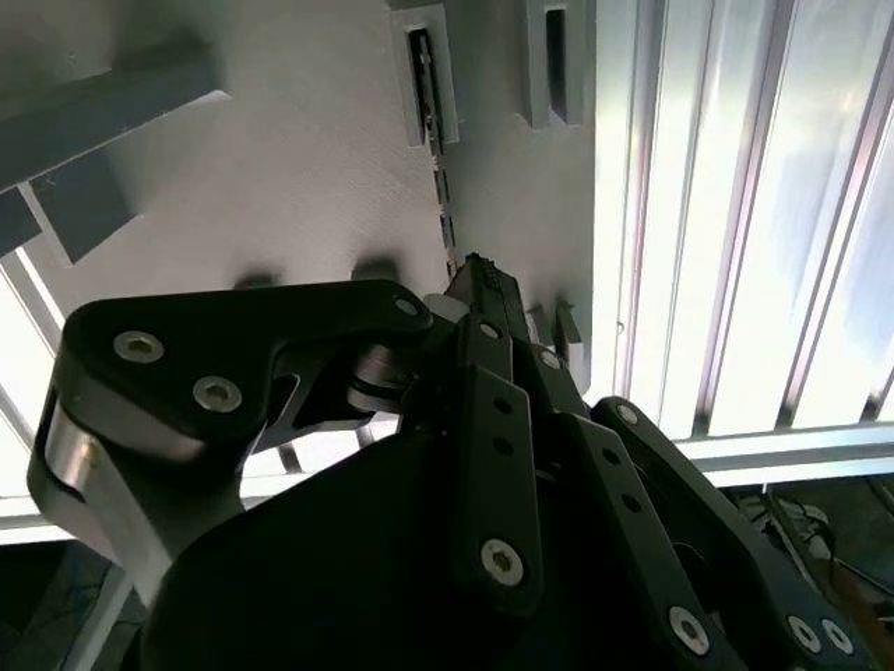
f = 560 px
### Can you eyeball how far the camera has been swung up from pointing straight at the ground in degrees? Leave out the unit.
33

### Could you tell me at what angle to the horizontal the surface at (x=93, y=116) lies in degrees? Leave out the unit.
88

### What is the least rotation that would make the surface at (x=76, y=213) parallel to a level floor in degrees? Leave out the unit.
88

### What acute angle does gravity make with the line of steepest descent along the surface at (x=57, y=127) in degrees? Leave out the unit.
2

